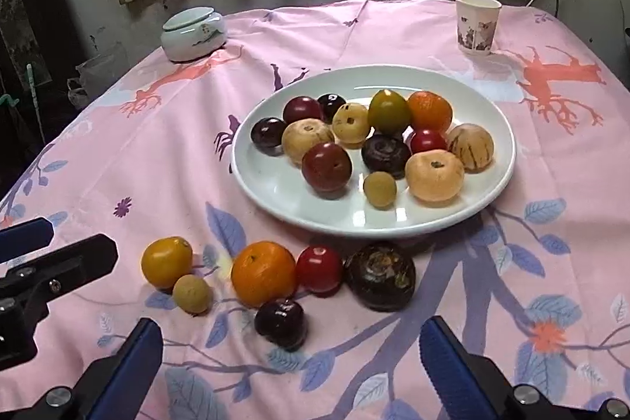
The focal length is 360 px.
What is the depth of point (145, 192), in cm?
36.3
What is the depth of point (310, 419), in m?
0.184
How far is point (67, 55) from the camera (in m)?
1.364
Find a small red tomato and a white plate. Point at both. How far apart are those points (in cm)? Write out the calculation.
Small red tomato: at (319, 268), depth ≈ 22.7 cm
White plate: at (270, 182), depth ≈ 31.6 cm
Difference in the image plane ≈ 7.5 cm
Depth difference = 31.6 - 22.7 = 8.9 cm
Straight-line distance = √(difference in the image plane² + depth difference²) = √(7.5² + 8.9²) = 11.6 cm
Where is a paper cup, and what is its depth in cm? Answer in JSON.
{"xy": [478, 13], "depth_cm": 38.5}
